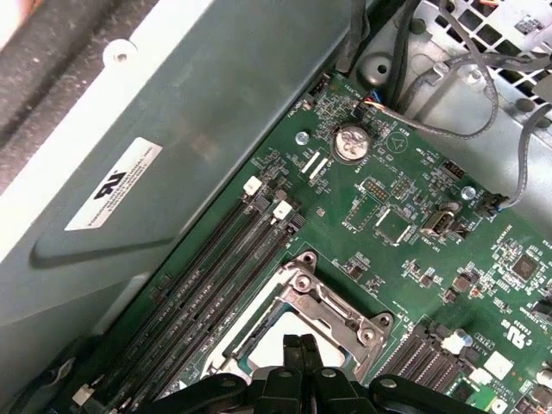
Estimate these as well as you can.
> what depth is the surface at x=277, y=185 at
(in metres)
approx. 0.198 metres
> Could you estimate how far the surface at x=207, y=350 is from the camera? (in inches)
approx. 7.7 inches
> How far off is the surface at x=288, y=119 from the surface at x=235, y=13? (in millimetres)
approx. 120 millimetres
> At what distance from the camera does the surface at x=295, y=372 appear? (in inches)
approx. 4.2 inches
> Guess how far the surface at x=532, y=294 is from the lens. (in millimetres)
approx. 194 millimetres
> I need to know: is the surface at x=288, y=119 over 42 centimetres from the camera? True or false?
false
